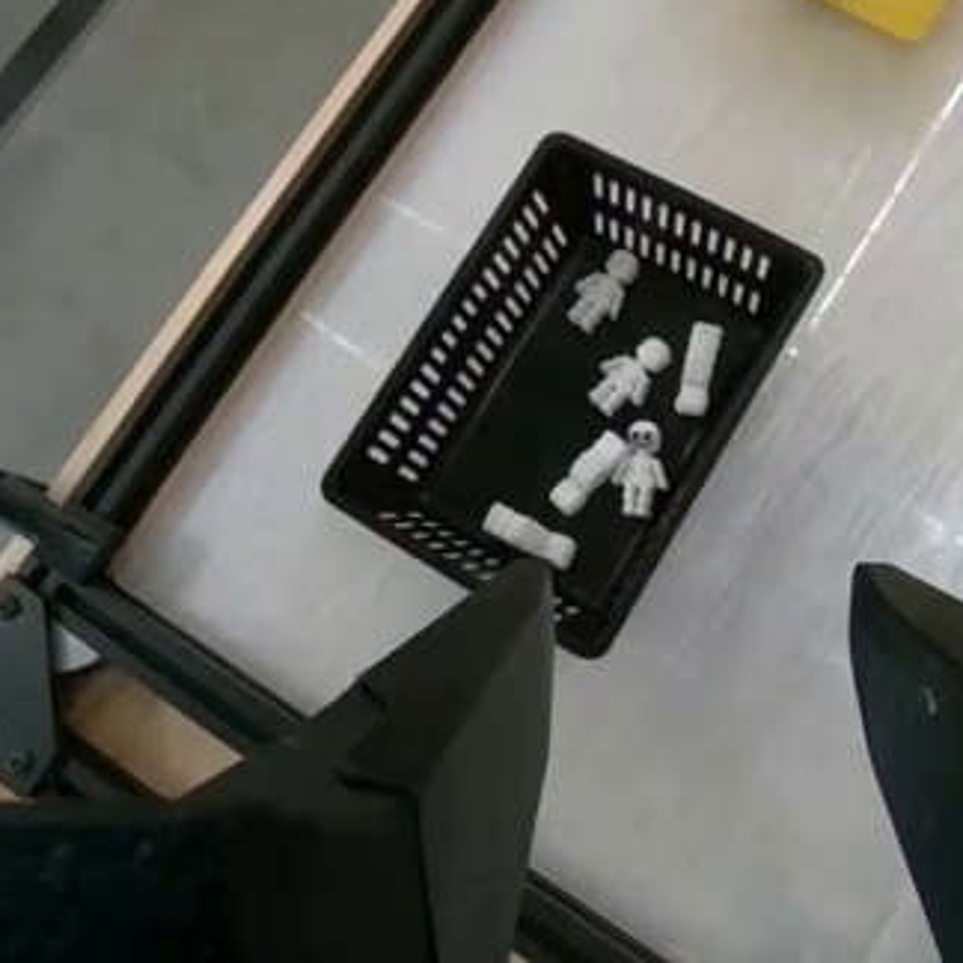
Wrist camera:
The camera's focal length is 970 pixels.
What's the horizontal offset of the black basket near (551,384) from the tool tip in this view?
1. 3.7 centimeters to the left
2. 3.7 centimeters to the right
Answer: 1. 3.7 centimeters to the left
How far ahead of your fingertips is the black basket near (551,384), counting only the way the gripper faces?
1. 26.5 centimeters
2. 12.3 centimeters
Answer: 1. 26.5 centimeters
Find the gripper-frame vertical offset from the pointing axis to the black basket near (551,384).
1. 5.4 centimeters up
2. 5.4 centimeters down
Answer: 2. 5.4 centimeters down
